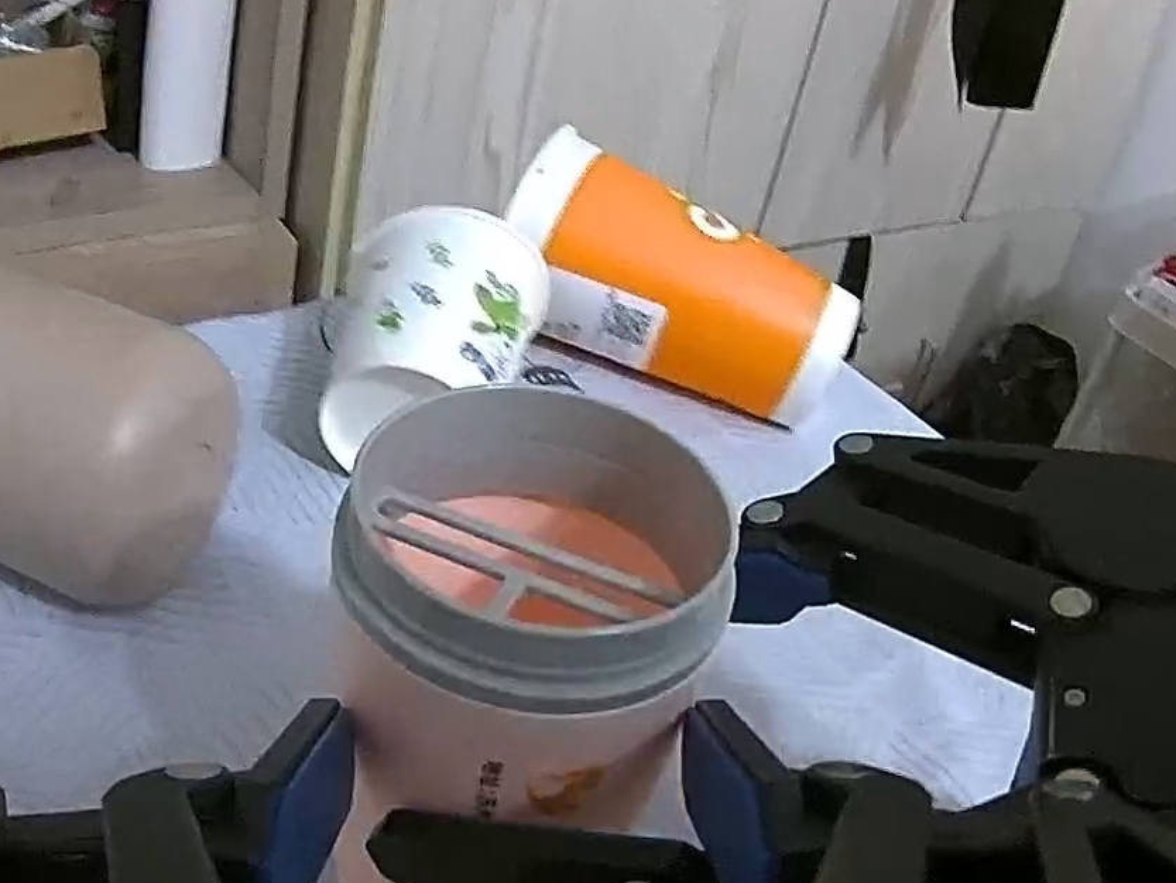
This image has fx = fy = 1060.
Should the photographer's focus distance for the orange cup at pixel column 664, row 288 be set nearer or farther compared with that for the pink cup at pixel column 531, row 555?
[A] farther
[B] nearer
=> [A] farther
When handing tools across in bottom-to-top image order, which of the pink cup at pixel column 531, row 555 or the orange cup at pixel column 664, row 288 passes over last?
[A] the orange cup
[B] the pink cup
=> [A] the orange cup
